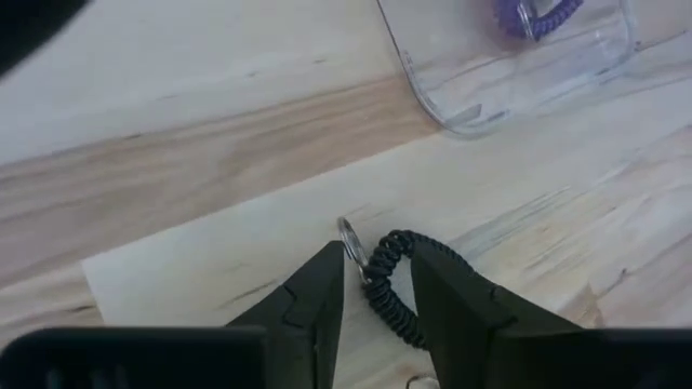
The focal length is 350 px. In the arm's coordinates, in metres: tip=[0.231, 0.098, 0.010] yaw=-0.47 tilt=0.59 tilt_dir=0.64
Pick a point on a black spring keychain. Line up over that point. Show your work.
Black spring keychain: pixel (385, 283)
Where the gripper would land: (353, 259)
Error right in the picture: about 0.013 m
Error up in the picture: about -0.009 m
Picture right, in the arm's axes = (cos(yaw), sin(yaw)) = (cos(-0.47), sin(-0.47)) = (0.892, -0.453)
Picture up, in the arm's axes = (-sin(yaw), cos(yaw)) = (0.453, 0.892)
Move = error right * picture right + error up * picture up = 0.013 * (0.892, -0.453) + (-0.009) * (0.453, 0.892) = (0.008, -0.014) m
Target = tip + move = (0.231, 0.098) + (0.008, -0.014) = (0.239, 0.084) m
Length of the move = sqrt(0.008^2 + (-0.014)^2) = 0.016 m
Lined up already (within 0.02 m)? 0.016 < 0.02, so yes
